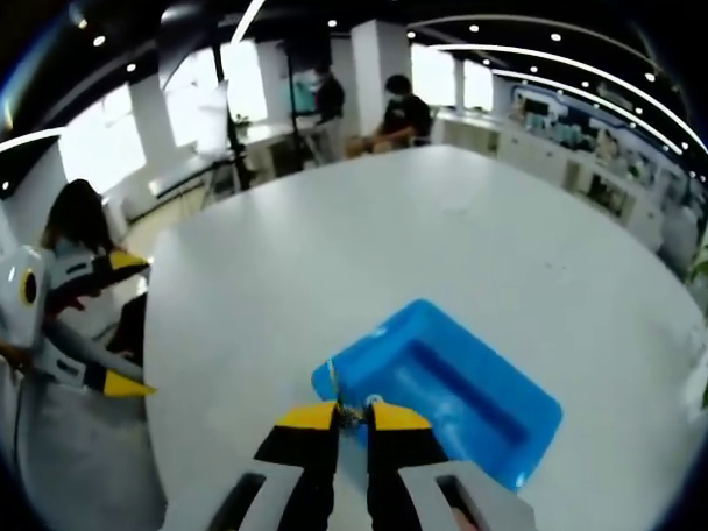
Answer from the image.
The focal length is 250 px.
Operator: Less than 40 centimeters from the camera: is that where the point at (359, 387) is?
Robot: yes
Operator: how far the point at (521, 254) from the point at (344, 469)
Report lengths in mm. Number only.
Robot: 392
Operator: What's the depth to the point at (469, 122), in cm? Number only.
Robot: 239.7
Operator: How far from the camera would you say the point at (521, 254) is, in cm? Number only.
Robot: 34.4
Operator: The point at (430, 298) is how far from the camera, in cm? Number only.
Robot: 28.9
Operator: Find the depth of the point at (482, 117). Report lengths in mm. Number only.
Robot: 3530
